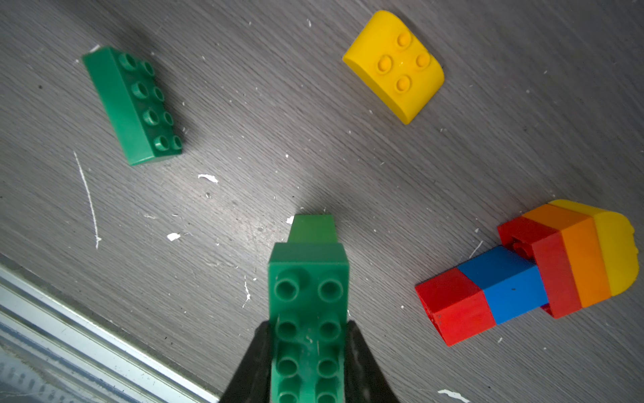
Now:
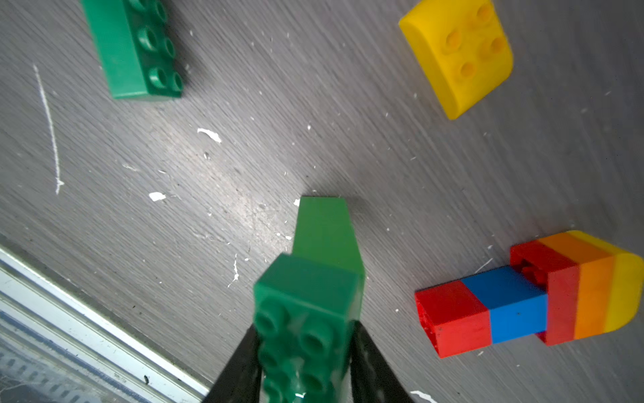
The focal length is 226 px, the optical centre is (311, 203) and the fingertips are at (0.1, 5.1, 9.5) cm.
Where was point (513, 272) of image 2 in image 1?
[505, 251]
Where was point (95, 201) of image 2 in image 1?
[126, 249]
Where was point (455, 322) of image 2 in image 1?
[452, 307]
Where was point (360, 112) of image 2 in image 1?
[327, 134]
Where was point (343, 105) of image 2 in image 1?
[311, 132]
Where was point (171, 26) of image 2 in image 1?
[168, 102]
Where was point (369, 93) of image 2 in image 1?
[331, 118]
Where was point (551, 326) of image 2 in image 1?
[552, 297]
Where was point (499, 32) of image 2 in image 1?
[421, 49]
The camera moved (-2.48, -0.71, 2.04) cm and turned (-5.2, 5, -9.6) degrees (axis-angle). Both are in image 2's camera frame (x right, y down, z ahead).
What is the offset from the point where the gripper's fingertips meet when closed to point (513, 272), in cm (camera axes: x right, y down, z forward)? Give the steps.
Match in image 1: (505, 251)
Lens distortion: small
With the camera's turn undone = (505, 251) rotated by (5.2, -5, 9.6) degrees = (462, 255)
Parallax in x = 462 - 513 = -51 px
Pixels from centre = 462 - 311 = 151 px
Depth = (focal length · move right - pixels from centre · move ahead) / parallax = (226 · (-2.48) - 151 · 2.04) / (-51) = (-560.48 - 308.04) / (-51) = -868.52 / (-51) = 17.0 cm
Right of the camera ≈ 15.3 cm
Down from the camera ≈ 4.9 cm
From the fingertips = (right, down, depth) - fingertips = (15.3, 4.9, 17.0) - (0.1, 5.1, 9.5) = (15.2, -0.2, 7.5) cm
If I closed now, would that point be between the fingertips? no
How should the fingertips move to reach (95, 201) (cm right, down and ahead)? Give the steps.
Match in image 1: (126, 249)
Lens distortion: small
With the camera's turn undone = (126, 249) rotated by (5.2, -5, 9.6) degrees = (88, 196)
Parallax in x = 88 - 95 = -7 px, too small to triangulate
Depth ≈ 16.4 cm
Right of the camera = (x - centre x) · depth / focal length = (95 - 311) · 16.4 / 226 = -15.7 cm
Down from the camera = (y - centre y) · depth / focal length = (201 - 203) · 16.4 / 226 = -0.1 cm
From the fingertips = (right, down, depth) - fingertips = (-15.7, -0.1, 16.4) - (0.1, 5.1, 9.5) = (-15.8, -5.2, 6.9) cm
If I closed now, would that point be between the fingertips? no
